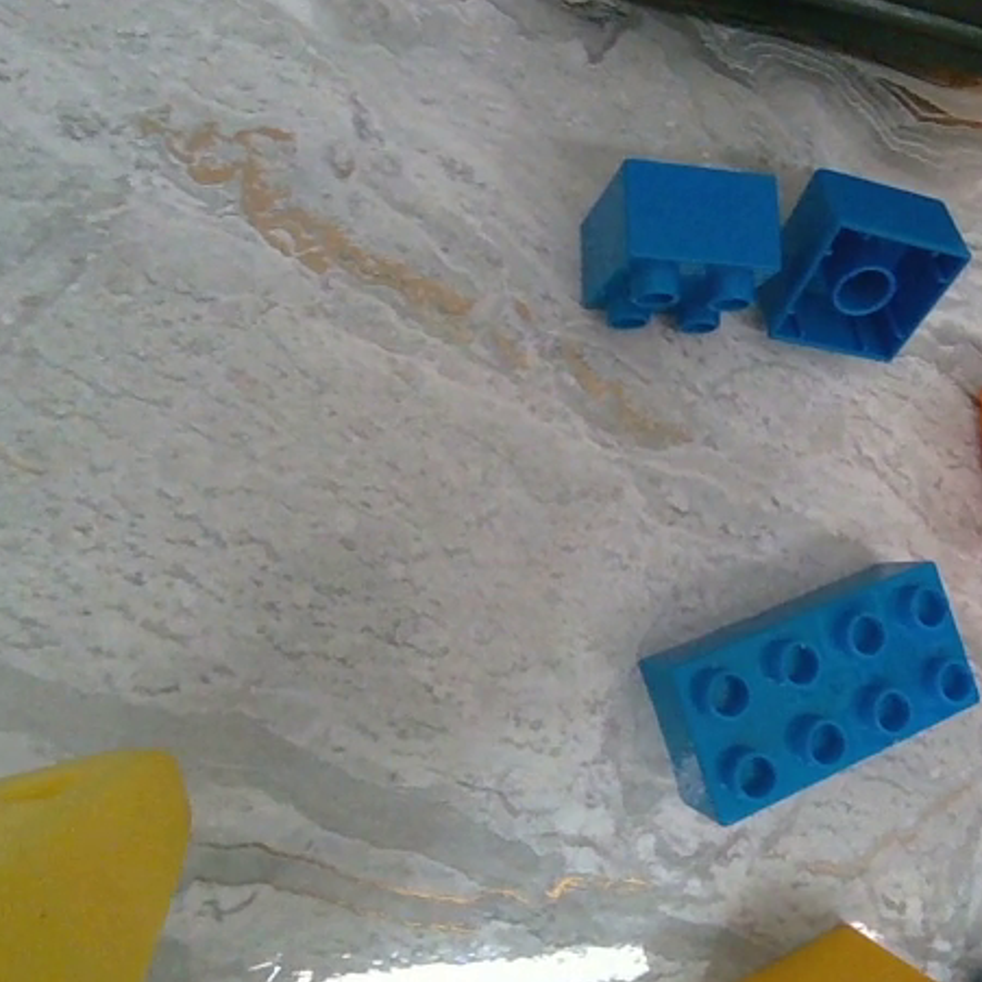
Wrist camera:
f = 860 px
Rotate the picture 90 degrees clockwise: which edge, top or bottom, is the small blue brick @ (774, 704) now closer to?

Bottom

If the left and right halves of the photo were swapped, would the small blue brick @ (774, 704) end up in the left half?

Yes

